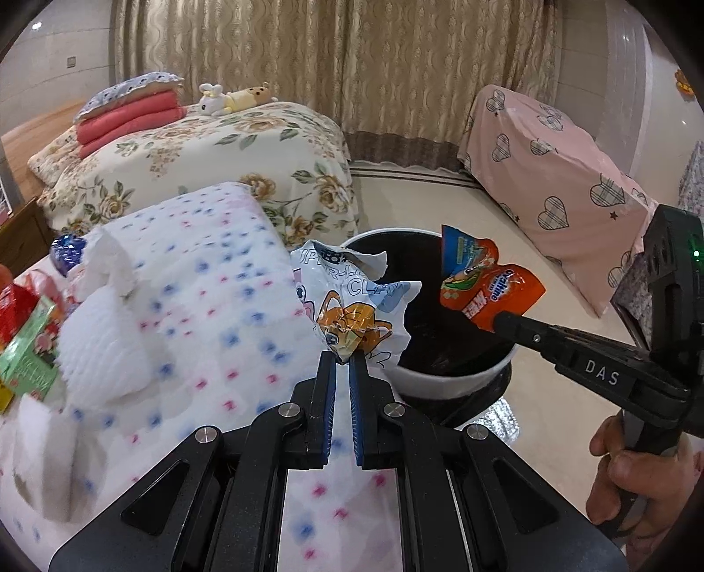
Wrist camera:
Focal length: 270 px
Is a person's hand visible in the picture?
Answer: Yes, it is
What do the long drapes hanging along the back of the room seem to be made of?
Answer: Fabric
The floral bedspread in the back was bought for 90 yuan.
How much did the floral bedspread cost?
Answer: 90 yuan
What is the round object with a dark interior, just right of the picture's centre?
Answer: A trash bin
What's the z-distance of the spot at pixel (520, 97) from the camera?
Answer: approx. 1189 millimetres
